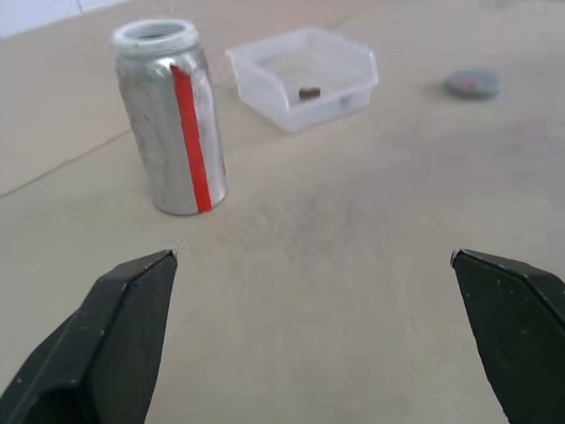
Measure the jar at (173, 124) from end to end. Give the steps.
Actual span ≈ 13.1 cm
Edges: (151, 19), (192, 214)
Apparent span = √((192 - 151)² + (214 - 19)²) = 199 px
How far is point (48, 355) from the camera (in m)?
0.061
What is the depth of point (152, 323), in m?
0.084
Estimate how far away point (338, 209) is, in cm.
30.9
